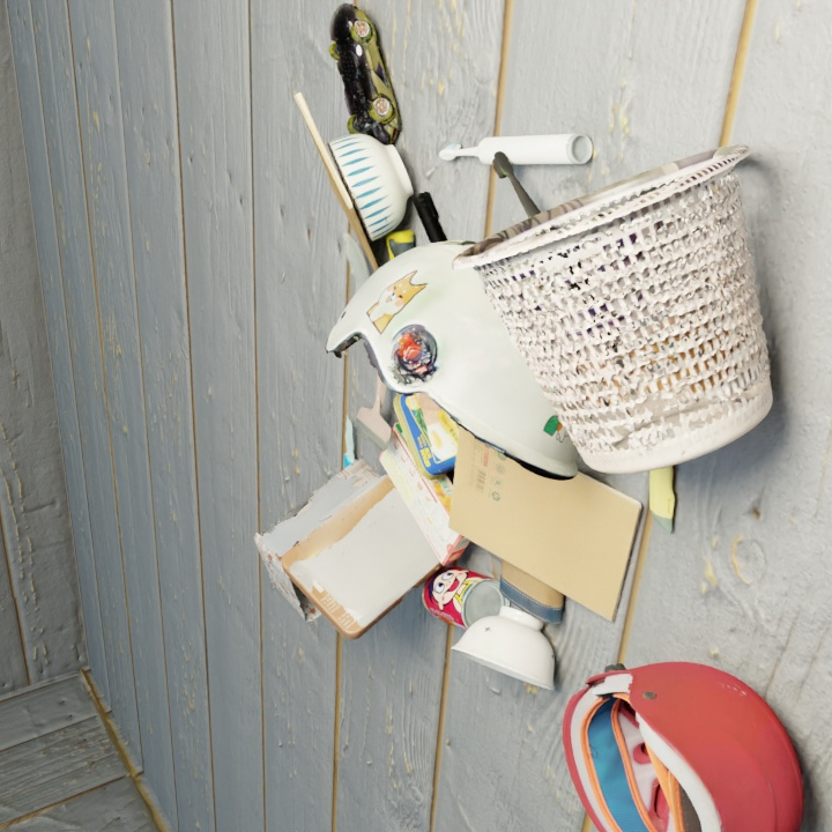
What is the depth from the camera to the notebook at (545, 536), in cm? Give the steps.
Edge pixels: (454, 469), (629, 562)
True span across the line of sight ~ 19.7 cm
Span in the image = sqrt((629 - 454)**2 + (562 - 469)**2) = 198 px
Focal length ~ 1060 px
Depth = focal length * true span / span in the image = 1060 * 19.7 / 198 = 105.5 cm
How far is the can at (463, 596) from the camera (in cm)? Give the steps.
Edge pixels: (422, 601), (505, 601)
True span across the line of sight ~ 9.6 cm
Span in the image = 505 - 422 = 83 px
Depth = focal length * true span / span in the image = 1060 * 9.6 / 83 = 122.6 cm
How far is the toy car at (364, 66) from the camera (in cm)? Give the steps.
Edge pixels: (347, 4), (381, 143)
True span across the line of sight ~ 15.8 cm
Span in the image = sqrt((381 - 347)**2 + (143 - 4)**2) = 143 px
Depth = focal length * true span / span in the image = 1060 * 15.8 / 143 = 117.1 cm
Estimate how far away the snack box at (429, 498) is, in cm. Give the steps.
Edge pixels: (392, 430), (464, 550)
True span across the line of sight ~ 16.0 cm
Span in the image = sqrt((464 - 392)**2 + (550 - 430)**2) = 140 px
Depth = focal length * true span / span in the image = 1060 * 16.0 / 140 = 121.1 cm
